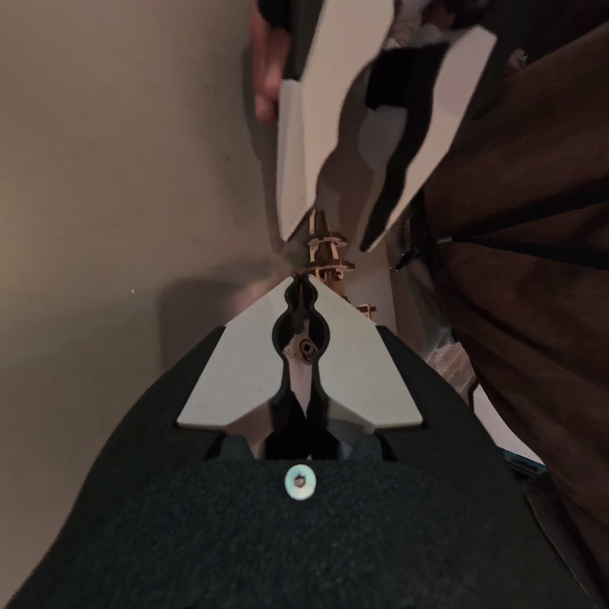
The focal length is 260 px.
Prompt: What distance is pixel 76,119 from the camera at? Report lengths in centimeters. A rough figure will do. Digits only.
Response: 10

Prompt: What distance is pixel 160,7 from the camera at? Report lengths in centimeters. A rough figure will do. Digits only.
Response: 12

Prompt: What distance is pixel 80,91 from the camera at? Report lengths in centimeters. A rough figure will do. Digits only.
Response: 10

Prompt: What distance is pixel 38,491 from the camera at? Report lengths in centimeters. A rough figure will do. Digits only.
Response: 10

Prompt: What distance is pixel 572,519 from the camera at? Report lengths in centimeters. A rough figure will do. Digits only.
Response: 25

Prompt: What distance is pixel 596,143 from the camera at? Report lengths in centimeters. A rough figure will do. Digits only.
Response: 20

